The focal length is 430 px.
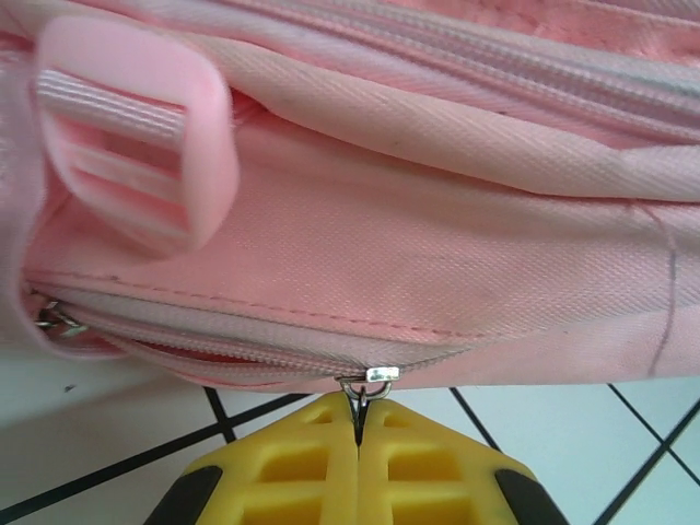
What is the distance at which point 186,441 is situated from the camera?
0.143 m

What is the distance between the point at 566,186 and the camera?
67 millimetres

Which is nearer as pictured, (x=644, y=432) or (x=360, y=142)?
(x=360, y=142)

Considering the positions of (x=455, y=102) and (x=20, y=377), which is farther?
(x=20, y=377)

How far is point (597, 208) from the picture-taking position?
7.0cm

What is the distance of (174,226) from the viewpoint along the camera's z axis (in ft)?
0.239

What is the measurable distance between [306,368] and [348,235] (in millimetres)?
27

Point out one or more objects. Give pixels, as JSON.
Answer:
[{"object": "pink strap buckle", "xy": [132, 131]}]

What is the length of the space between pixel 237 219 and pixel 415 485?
5.3 cm

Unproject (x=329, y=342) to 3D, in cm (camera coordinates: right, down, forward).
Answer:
(-0.3, 1.4, 8.0)

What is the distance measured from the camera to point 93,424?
0.446 feet

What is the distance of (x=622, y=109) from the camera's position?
0.066 metres

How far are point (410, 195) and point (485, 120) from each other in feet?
0.056

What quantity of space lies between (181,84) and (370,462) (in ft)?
0.205

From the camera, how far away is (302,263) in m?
0.080

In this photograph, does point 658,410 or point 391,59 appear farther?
point 658,410

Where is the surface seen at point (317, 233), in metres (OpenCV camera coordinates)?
(-0.006, -0.006, 0.080)

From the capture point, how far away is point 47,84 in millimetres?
63
